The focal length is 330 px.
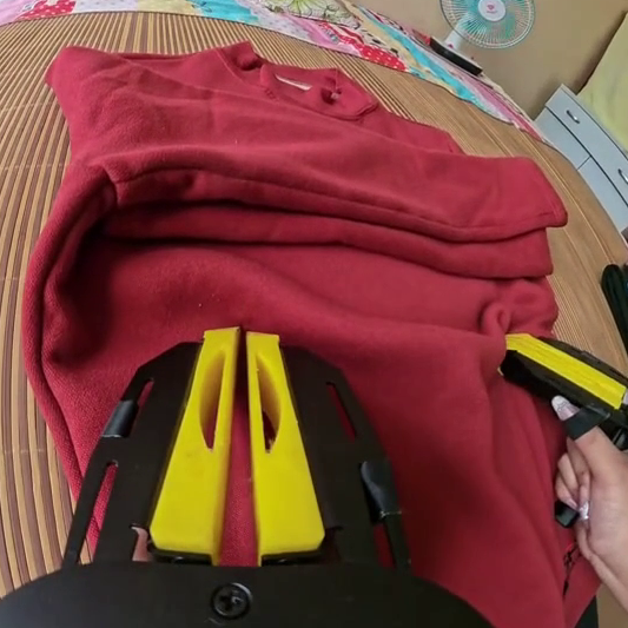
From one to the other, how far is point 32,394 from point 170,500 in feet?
0.392

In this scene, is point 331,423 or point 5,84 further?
point 5,84

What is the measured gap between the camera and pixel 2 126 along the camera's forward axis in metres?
0.182

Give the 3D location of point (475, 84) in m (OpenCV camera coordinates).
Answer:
(0.634, -0.842, 1.019)

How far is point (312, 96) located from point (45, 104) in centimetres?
29.4

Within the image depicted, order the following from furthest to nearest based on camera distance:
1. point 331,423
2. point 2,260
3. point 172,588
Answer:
point 2,260 > point 331,423 > point 172,588

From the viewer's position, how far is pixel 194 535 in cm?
5.5

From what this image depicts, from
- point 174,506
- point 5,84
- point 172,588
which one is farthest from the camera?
point 5,84

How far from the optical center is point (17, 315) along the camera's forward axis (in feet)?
0.431

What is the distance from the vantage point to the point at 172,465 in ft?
0.224

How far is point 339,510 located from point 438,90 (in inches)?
36.47

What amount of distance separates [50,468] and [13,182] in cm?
20.4

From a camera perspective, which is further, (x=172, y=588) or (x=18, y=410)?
(x=18, y=410)

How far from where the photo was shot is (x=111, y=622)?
3.1cm

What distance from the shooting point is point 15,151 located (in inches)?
6.96

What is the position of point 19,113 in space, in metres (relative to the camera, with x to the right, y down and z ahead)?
(-0.257, -0.198, 0.195)

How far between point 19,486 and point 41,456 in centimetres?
1.9

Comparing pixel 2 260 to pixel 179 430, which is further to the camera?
pixel 2 260

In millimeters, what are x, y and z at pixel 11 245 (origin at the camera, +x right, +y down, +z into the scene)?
(-181, -47, 146)

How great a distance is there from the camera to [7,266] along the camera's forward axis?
14.0 centimetres

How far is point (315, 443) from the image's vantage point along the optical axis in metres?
0.082

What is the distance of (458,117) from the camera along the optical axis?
0.633m

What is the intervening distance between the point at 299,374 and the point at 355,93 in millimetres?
446
